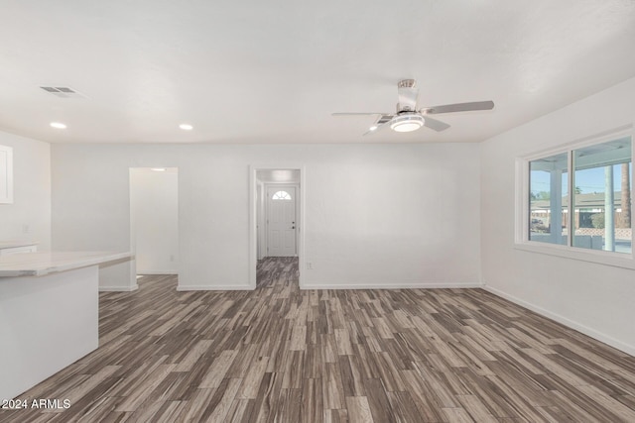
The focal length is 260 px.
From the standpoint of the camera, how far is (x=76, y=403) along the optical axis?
1796 millimetres

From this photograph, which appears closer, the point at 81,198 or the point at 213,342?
the point at 213,342

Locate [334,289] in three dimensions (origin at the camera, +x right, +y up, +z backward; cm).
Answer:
(30, -133, -450)

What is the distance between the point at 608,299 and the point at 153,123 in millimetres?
5425

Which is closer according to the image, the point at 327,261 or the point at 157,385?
the point at 157,385

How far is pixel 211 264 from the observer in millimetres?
4504

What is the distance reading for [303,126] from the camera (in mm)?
3582

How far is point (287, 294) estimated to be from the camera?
4.25 m

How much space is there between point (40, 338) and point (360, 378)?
2.47 meters

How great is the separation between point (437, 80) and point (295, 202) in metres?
5.90

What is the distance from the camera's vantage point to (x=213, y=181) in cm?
451

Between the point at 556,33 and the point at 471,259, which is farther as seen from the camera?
the point at 471,259

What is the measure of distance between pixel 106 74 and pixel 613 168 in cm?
485

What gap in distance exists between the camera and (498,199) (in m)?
4.12

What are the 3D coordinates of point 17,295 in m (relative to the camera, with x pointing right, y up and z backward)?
(-2.14, -0.60, -1.89)

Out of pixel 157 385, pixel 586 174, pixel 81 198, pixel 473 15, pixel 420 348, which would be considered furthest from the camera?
pixel 81 198

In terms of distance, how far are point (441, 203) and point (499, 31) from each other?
3178 mm

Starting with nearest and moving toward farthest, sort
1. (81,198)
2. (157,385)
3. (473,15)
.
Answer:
1. (473,15)
2. (157,385)
3. (81,198)

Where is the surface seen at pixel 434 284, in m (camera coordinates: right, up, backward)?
(2.00, -1.26, -4.52)

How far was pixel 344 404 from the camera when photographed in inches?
69.7

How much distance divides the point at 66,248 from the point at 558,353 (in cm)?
676

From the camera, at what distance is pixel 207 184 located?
451cm

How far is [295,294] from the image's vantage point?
167 inches
